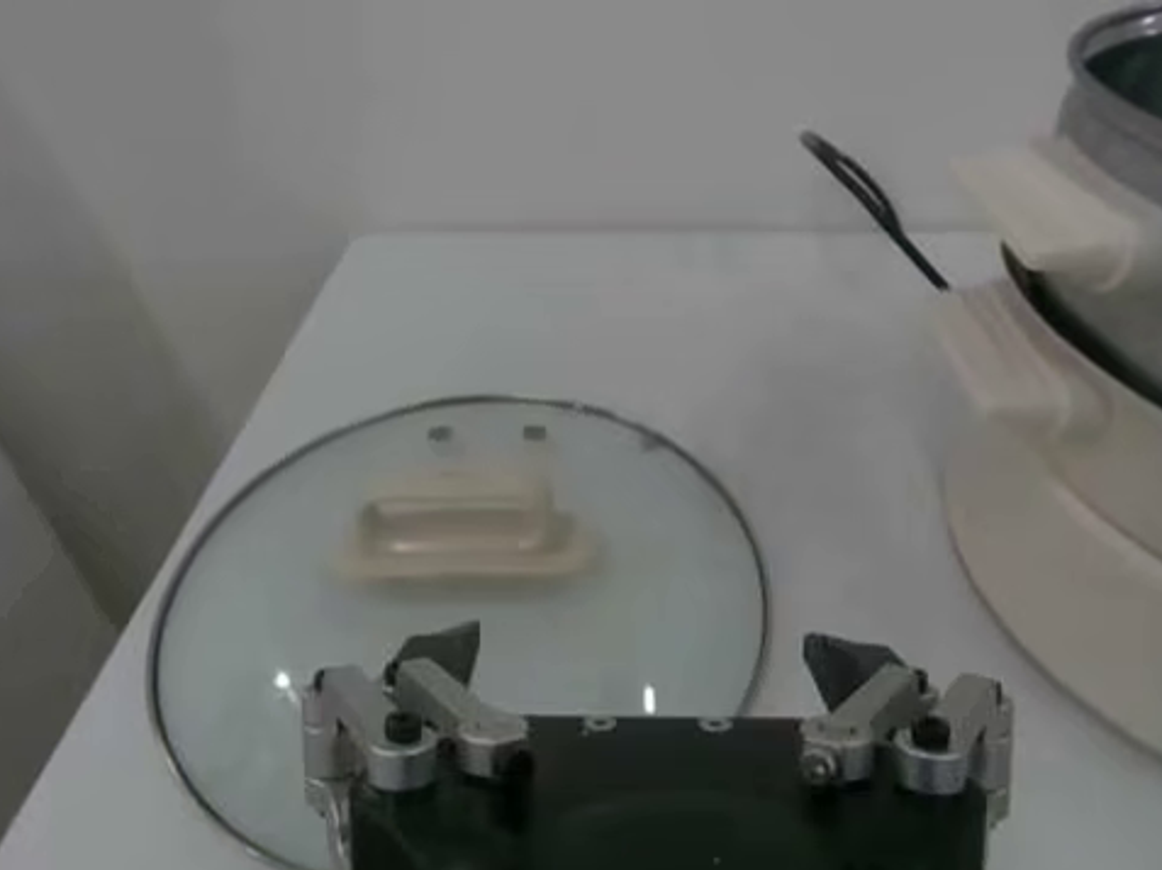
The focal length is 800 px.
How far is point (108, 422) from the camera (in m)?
0.78
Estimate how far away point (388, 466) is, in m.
0.43
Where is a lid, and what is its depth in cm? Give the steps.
Position in the image: (517, 515)
Opposite edges: (157, 722), (727, 496)
Apparent size = sqrt((727 - 157)**2 + (722 - 496)**2) = 613 px
Physical size ~ 27.8 cm
Distance = focal length * physical size / apparent size = 800 * 27.8 / 613 = 36.3 cm
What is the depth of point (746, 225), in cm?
64.7
